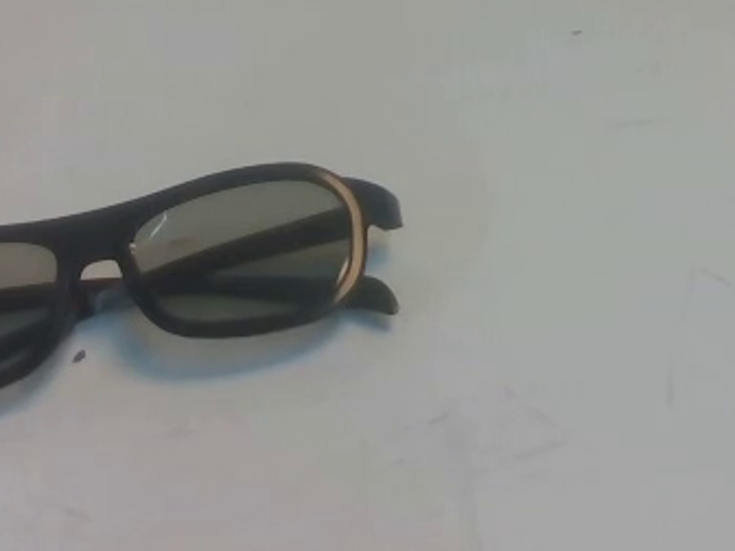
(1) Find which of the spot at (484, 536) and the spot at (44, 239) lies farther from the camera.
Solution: spot at (44, 239)
